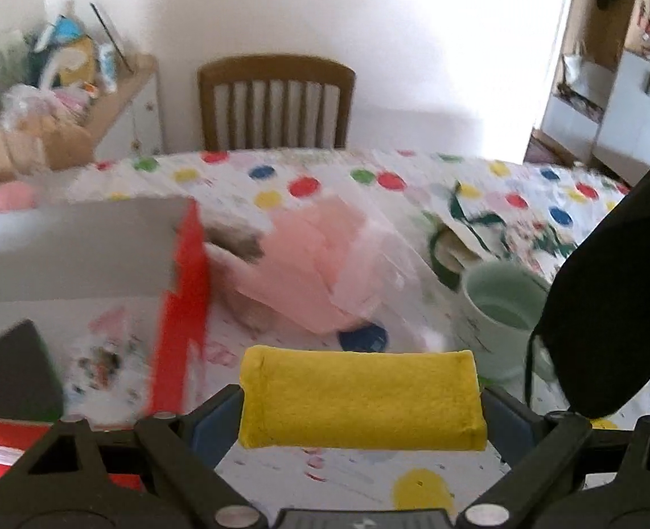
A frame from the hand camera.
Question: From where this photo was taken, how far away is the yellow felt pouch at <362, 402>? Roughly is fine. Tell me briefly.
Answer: Depth: 134 mm.

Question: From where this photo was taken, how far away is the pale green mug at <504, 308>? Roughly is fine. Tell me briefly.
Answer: Depth: 346 mm.

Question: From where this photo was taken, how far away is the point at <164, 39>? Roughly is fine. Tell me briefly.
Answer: Depth: 1028 mm.

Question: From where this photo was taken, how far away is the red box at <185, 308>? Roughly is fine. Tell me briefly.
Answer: Depth: 288 mm.

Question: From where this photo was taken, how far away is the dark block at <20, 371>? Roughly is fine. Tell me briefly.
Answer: Depth: 275 mm.

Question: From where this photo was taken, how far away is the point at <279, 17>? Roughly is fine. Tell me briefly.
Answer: Depth: 1054 mm.

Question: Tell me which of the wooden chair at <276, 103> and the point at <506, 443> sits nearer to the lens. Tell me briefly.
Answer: Closer: the point at <506, 443>

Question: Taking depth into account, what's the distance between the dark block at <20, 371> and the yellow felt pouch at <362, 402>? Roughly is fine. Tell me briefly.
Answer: Just about 301 mm.

